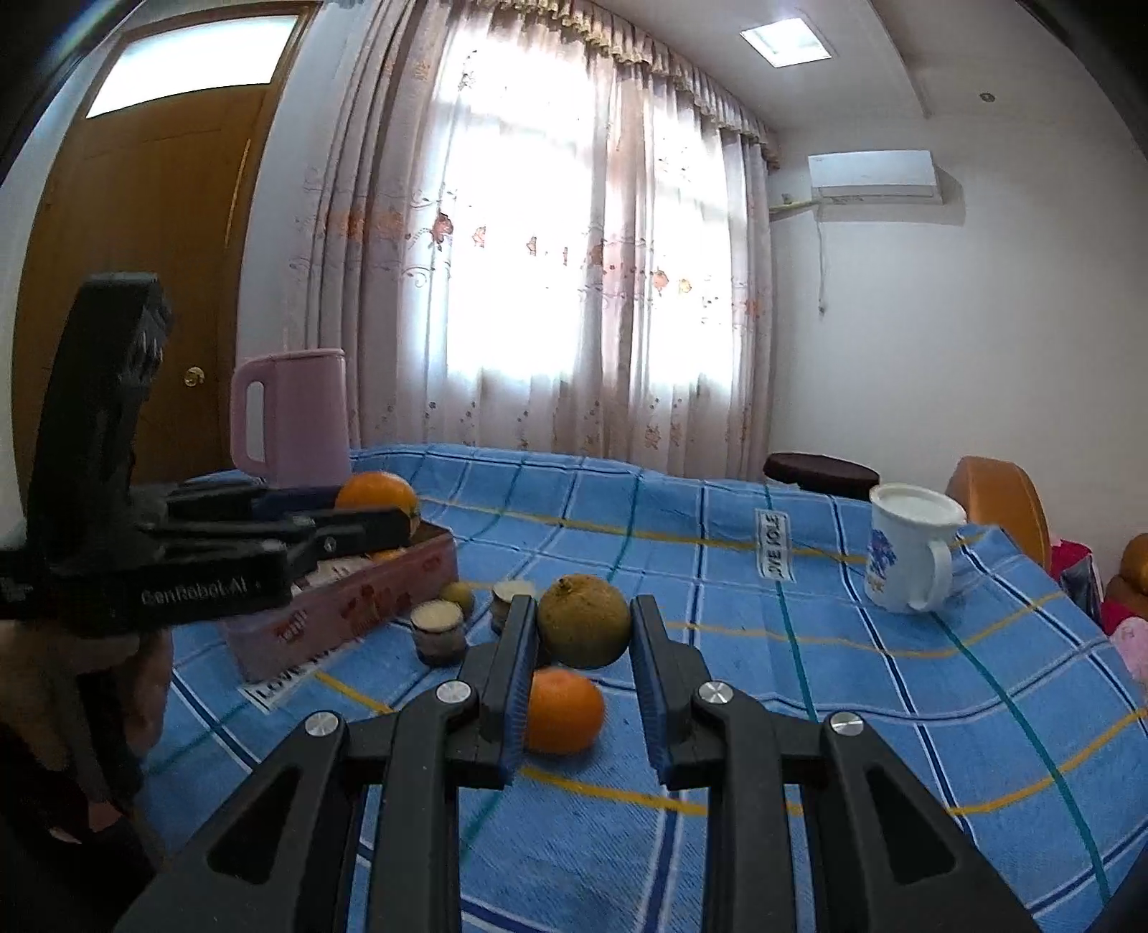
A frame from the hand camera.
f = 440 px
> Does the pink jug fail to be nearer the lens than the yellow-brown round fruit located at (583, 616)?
Yes
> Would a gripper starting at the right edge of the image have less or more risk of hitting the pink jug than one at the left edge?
Less
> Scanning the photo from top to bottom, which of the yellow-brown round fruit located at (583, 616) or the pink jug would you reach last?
The yellow-brown round fruit
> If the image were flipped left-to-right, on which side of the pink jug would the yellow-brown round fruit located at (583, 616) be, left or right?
Left
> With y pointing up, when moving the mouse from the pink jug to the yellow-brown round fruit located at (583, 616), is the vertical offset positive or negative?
Negative
